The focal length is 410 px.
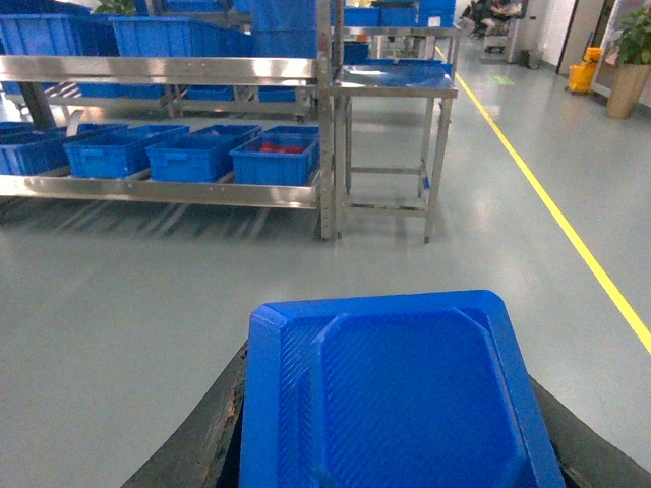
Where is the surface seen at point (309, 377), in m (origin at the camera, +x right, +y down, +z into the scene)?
(-0.004, 0.020, 0.066)

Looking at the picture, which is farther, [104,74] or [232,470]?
[104,74]

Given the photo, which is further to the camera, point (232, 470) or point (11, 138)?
point (11, 138)

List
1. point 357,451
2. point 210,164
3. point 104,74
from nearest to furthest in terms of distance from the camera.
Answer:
point 357,451, point 104,74, point 210,164

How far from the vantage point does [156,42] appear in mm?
1673

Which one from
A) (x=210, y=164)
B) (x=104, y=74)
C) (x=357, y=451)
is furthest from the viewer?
(x=210, y=164)

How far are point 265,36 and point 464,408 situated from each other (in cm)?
226.1

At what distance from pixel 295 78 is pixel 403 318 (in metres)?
1.713

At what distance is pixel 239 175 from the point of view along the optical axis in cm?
192.7

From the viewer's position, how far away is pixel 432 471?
62 mm

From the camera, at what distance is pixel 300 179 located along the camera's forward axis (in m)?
1.901

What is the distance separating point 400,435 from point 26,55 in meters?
2.236

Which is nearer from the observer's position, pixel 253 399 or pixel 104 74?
pixel 253 399

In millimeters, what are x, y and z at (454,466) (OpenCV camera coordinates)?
(18, 32, 62)

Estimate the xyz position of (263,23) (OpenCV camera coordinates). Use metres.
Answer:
(-0.346, -1.125, 1.990)

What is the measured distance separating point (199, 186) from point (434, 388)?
6.600ft

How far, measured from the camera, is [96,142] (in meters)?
2.186

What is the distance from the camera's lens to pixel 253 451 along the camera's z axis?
0.061 metres

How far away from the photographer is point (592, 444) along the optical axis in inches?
2.56

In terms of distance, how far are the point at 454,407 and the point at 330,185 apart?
1988 millimetres

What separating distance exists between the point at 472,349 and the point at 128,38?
204.9cm

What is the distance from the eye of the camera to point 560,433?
6.5cm

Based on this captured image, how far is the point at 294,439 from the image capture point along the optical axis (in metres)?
0.062
